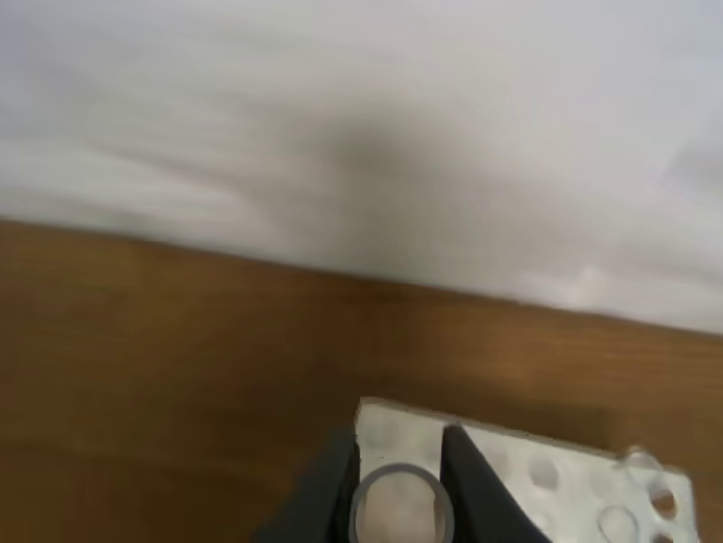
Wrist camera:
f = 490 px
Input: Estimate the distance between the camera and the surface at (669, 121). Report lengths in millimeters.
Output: 249 millimeters.
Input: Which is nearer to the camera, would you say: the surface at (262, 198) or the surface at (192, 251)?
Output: The surface at (262, 198).
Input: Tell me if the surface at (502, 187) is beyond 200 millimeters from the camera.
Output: Yes.
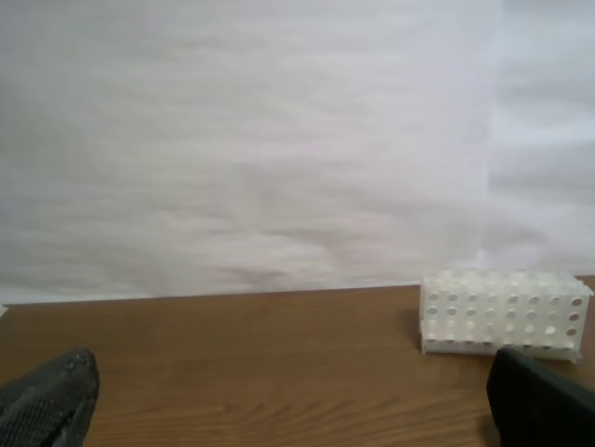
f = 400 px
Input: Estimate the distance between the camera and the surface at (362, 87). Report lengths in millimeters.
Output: 596 millimeters.
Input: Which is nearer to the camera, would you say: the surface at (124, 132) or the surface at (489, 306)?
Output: The surface at (489, 306).
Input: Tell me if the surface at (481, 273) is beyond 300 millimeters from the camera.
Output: Yes.
